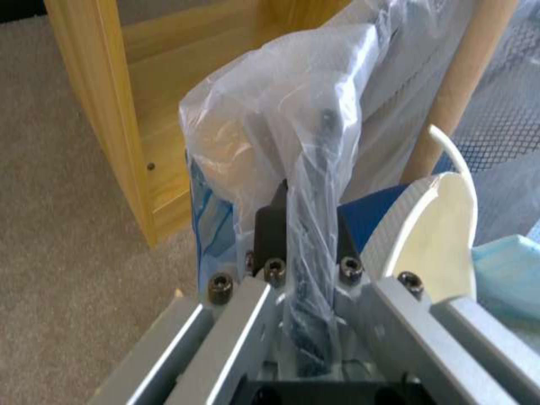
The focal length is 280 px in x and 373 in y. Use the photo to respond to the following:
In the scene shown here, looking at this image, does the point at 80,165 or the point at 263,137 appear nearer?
the point at 263,137

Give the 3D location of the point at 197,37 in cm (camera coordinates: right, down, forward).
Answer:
(-18.3, -32.2, 70.0)

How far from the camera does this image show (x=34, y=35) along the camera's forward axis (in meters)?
0.693

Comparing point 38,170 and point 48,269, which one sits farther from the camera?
point 38,170

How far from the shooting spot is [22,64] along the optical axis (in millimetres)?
646

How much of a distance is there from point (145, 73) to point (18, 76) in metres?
0.307

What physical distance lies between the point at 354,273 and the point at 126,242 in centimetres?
52.6

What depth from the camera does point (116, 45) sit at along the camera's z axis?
0.273m

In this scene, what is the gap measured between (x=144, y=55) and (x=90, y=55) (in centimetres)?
31.7

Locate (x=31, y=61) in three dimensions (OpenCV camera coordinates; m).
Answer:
(-0.576, -0.260, 0.656)

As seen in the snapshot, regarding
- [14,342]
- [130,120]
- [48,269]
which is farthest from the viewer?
[48,269]

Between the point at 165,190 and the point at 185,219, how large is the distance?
0.074m

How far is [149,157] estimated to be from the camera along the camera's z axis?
514mm

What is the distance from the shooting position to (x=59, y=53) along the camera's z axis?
68.6 centimetres

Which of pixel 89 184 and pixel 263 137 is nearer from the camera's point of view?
pixel 263 137

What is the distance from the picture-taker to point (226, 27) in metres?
0.750

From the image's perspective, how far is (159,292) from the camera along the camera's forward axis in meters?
0.500

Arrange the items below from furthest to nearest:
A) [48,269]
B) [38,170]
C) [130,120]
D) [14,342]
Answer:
1. [38,170]
2. [48,269]
3. [14,342]
4. [130,120]

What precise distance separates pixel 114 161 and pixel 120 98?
0.241 m

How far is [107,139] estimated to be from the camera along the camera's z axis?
48.1cm

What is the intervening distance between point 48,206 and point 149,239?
206mm

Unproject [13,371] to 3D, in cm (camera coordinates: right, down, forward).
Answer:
(-38.4, 18.8, 40.7)

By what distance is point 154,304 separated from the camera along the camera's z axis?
1.606 ft
